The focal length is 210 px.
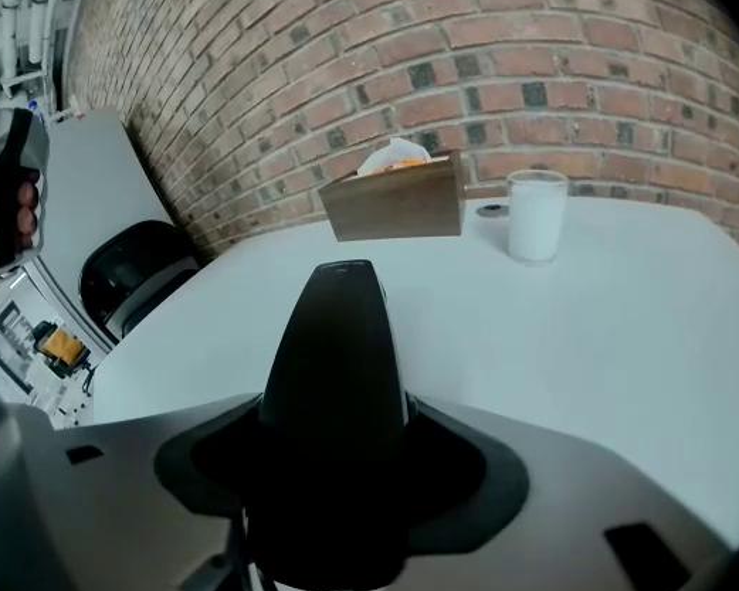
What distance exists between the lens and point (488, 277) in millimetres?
201

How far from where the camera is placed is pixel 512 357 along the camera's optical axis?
13.4 centimetres

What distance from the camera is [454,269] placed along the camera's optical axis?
8.79 inches

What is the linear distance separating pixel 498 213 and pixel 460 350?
25.7 centimetres

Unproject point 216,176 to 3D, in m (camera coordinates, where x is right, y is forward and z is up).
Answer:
(-0.471, 0.519, 0.381)

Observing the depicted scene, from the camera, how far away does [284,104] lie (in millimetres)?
345

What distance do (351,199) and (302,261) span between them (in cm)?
13.3

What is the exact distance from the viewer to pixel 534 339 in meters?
0.14

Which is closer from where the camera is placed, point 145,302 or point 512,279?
point 512,279

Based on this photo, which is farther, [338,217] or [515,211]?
[338,217]

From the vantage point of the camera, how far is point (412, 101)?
0.30 metres

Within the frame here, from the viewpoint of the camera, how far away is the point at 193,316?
0.32 m

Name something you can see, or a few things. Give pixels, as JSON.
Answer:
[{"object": "telephone", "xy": [341, 366]}]

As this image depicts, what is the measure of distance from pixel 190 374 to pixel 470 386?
0.30 m

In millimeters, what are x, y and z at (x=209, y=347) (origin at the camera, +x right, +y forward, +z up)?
(-213, 236, -72)

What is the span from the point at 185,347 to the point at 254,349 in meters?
0.16

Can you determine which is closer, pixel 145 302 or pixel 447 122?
pixel 447 122

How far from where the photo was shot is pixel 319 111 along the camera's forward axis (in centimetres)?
34.7
